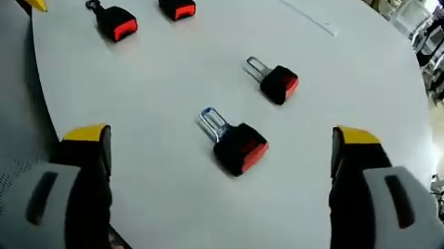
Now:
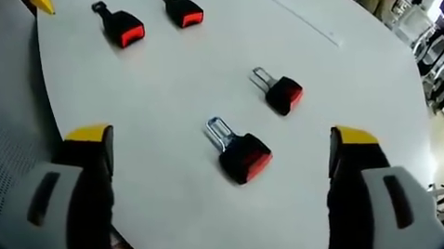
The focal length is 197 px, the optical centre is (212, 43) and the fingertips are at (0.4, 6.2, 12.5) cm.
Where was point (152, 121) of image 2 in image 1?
[147, 114]
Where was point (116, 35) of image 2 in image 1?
[109, 30]
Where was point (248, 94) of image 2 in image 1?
[242, 84]
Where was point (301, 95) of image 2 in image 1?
[296, 83]
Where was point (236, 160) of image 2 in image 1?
[231, 151]
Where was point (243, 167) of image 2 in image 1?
[239, 158]
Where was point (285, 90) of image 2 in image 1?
[280, 79]
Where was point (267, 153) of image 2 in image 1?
[263, 143]
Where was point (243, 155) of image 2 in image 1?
[238, 146]
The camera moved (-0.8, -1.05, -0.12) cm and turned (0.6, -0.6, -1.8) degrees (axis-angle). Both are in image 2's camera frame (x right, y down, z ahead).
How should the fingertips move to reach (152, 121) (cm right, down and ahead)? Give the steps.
In image 1: (147, 114)
Lens distortion: too large to triangulate
Estimated depth ≈ 22.1 cm
Right of the camera ≈ -7.3 cm
Down from the camera ≈ 9.6 cm
From the fingertips = (right, down, depth) - fingertips = (-7.3, 9.6, 22.1) - (0.4, 6.2, 12.5) = (-7.7, 3.4, 9.6) cm
Between the fingers? no
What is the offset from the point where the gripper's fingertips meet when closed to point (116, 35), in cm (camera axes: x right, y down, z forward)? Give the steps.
In image 1: (109, 30)
Lens distortion: too large to triangulate
Estimated depth ≈ 28.1 cm
Right of the camera ≈ -14.8 cm
Down from the camera ≈ -1.2 cm
From the fingertips = (right, down, depth) - fingertips = (-14.8, -1.2, 28.1) - (0.4, 6.2, 12.5) = (-15.2, -7.4, 15.6) cm
Between the fingers? no
